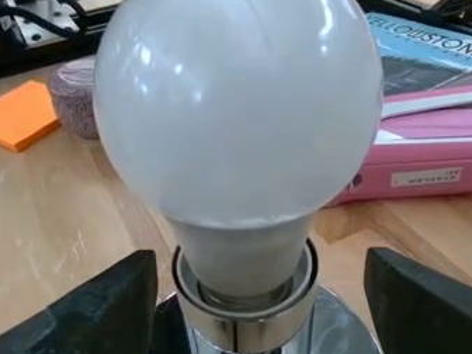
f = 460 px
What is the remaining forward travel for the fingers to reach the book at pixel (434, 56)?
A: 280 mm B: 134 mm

A

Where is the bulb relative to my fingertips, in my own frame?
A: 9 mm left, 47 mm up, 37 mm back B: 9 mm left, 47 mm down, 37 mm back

A

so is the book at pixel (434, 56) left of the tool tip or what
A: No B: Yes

A

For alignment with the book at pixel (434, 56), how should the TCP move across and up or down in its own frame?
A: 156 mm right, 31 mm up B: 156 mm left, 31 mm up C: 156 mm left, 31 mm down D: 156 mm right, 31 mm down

A

